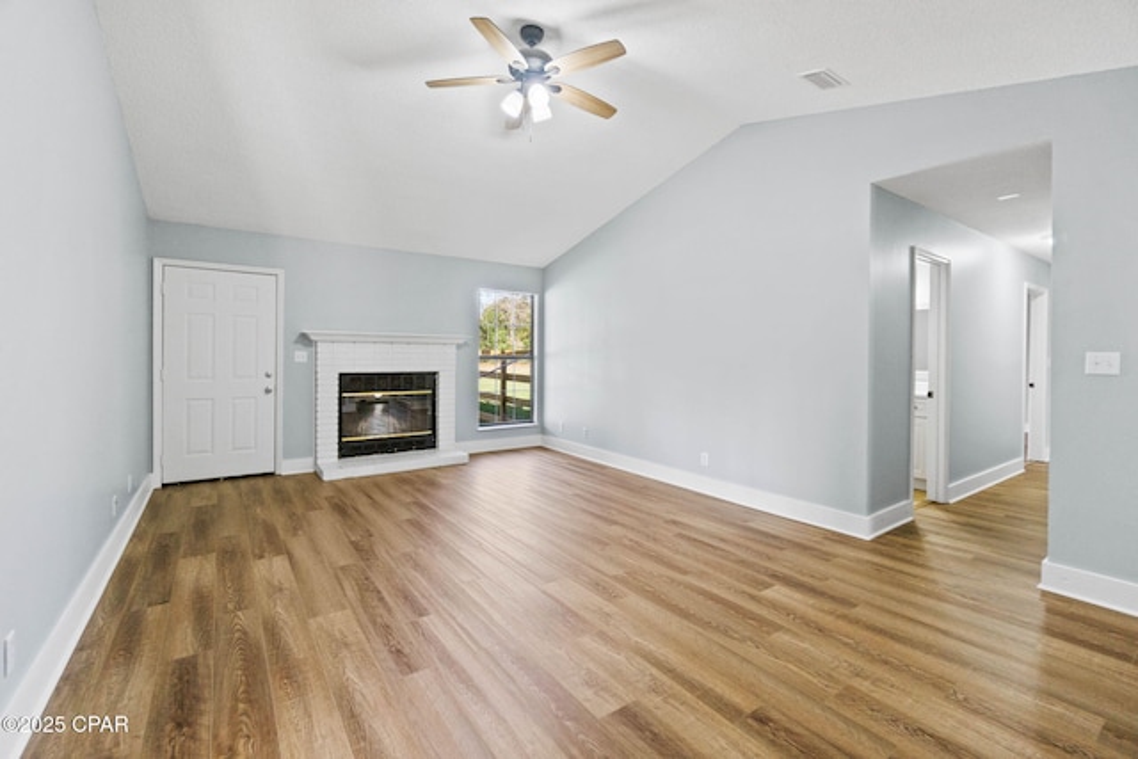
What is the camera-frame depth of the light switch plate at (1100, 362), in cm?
266.6
